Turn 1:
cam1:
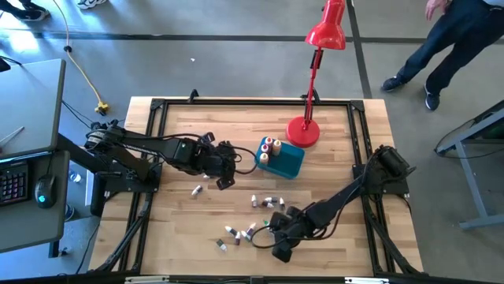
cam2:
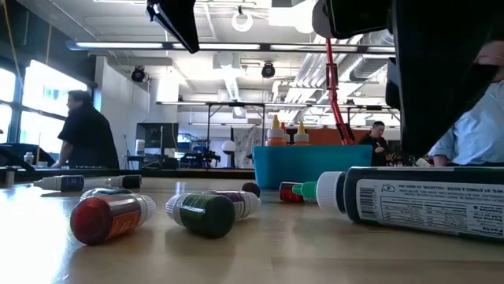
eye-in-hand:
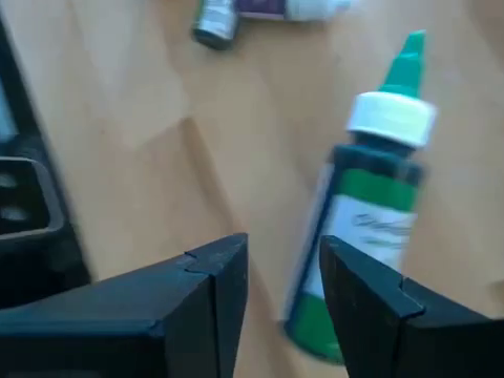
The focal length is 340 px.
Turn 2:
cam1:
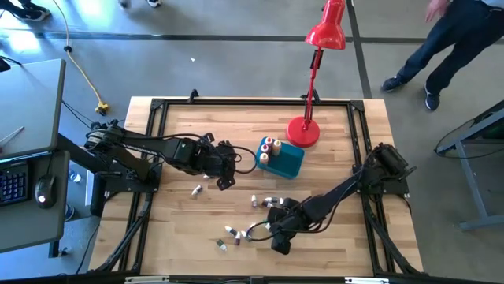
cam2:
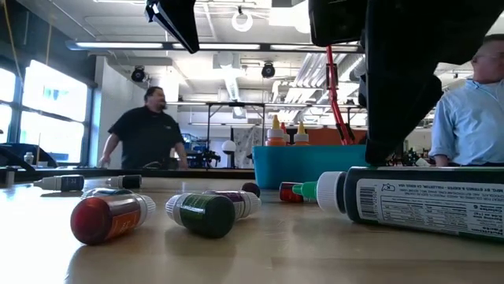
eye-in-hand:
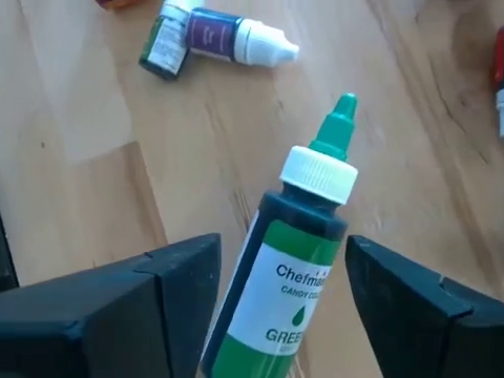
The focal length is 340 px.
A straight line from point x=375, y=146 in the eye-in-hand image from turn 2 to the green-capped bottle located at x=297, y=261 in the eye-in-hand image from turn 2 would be 0.06 meters long.
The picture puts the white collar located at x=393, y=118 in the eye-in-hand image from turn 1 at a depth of 0.11 meters.
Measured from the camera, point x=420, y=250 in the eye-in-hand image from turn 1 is 0.14 meters away.
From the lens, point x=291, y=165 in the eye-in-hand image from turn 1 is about 0.16 meters away.
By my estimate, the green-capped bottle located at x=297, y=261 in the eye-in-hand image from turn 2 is 0.12 meters from the camera.
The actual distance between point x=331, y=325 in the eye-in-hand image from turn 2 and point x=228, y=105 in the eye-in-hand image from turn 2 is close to 0.11 meters.
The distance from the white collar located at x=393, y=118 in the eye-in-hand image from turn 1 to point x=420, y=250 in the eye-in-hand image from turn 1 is 0.06 meters.
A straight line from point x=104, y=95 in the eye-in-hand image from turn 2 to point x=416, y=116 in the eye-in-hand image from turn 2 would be 0.15 meters long.
